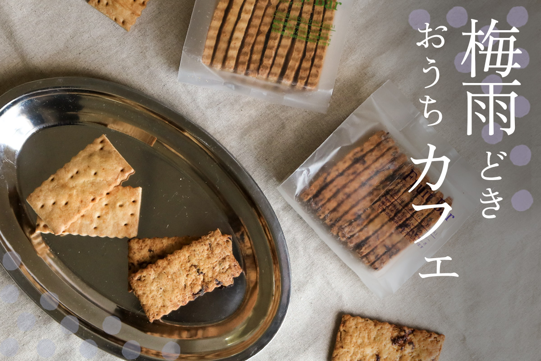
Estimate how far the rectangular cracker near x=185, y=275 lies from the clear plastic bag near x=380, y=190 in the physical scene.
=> 13.3 centimetres
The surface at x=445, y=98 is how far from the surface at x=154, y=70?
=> 19.2 centimetres
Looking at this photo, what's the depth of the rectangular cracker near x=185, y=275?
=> 25.3 centimetres
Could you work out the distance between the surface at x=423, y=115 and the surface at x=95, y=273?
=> 23.6 centimetres
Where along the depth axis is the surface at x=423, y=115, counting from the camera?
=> 26.6 centimetres
